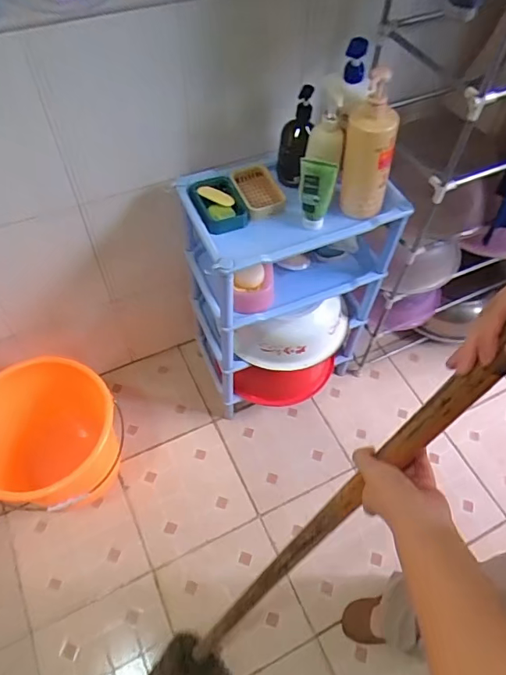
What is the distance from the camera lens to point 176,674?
996 millimetres

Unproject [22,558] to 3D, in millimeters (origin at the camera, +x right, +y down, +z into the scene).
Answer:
(-564, 539, 1163)

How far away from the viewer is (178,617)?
112.7 cm

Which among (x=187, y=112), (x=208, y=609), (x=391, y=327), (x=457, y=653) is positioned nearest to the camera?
(x=457, y=653)

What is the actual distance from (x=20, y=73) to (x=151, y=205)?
31.3 cm

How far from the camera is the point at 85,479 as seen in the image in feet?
3.590

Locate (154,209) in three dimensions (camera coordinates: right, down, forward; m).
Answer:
(-0.206, -0.266, 0.992)

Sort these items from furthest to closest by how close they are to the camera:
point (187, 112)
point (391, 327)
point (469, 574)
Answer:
point (391, 327) > point (187, 112) > point (469, 574)

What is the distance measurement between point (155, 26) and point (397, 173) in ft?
1.951

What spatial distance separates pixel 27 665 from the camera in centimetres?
105.5

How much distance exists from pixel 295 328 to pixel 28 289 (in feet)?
2.011

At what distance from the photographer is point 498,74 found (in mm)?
1108

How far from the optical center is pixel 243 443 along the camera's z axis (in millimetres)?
1359

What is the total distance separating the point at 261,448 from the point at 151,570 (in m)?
0.417

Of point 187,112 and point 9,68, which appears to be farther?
point 187,112

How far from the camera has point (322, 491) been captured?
50.43 inches

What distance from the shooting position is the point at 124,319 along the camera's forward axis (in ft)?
4.241

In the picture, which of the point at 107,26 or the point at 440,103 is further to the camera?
the point at 440,103

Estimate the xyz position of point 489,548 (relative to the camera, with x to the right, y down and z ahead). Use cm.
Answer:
(60.0, 53.7, 121.0)

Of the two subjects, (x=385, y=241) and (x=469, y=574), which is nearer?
(x=469, y=574)

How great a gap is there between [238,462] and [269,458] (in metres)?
0.086

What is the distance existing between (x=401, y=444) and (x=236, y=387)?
2.798ft

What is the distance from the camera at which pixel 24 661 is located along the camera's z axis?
1.058 metres
